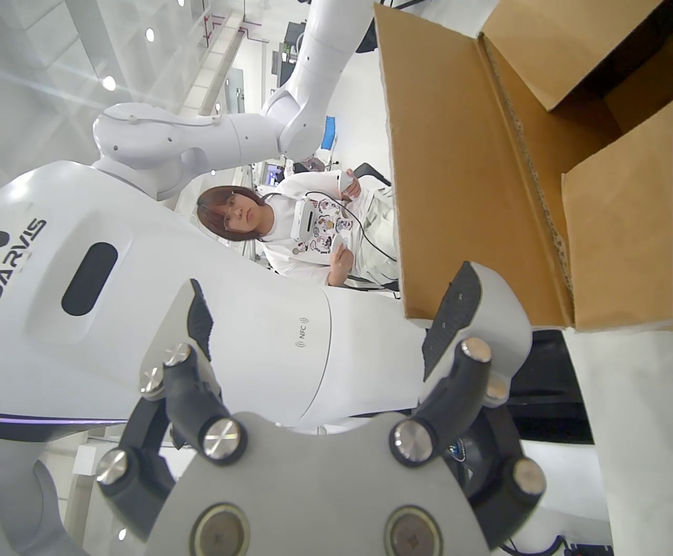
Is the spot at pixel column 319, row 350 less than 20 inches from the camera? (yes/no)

Yes

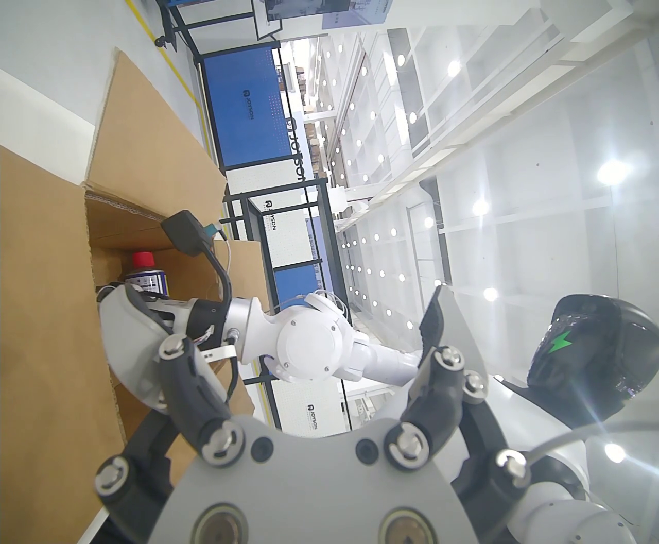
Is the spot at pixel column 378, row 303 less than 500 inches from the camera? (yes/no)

Yes

